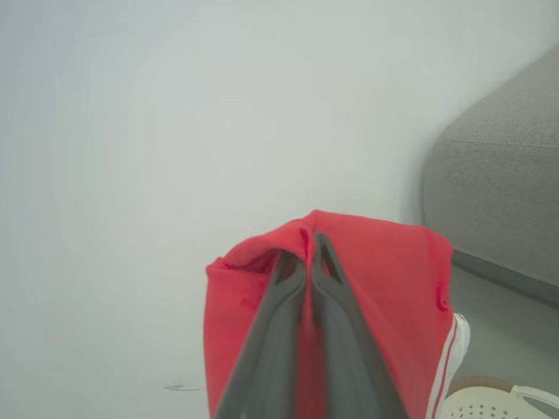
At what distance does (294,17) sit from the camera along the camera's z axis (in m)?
0.338

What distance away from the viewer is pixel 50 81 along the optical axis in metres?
0.258

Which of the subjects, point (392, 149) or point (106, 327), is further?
point (392, 149)

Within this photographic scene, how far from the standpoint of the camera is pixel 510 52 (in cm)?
56.7

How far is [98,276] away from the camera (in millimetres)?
326

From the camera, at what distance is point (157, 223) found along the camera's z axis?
339 millimetres

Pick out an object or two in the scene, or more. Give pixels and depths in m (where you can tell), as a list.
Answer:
- seat (552,192): 0.323 m
- garment (395,273)

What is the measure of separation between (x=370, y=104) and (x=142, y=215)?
357 mm

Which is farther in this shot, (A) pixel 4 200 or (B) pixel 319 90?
(B) pixel 319 90

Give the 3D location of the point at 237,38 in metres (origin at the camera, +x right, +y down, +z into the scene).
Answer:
(-0.046, -0.192, 0.317)

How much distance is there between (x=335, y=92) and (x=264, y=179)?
0.535ft

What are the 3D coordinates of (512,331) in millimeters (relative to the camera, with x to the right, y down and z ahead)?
(400, 214, 439)

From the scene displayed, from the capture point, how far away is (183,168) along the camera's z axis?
33.5 cm

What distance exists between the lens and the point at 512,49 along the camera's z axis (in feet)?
1.859

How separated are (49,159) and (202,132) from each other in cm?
14.1

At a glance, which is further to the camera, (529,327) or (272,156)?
(529,327)

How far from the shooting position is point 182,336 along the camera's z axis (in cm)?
39.8

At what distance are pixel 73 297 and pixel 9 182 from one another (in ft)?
0.430
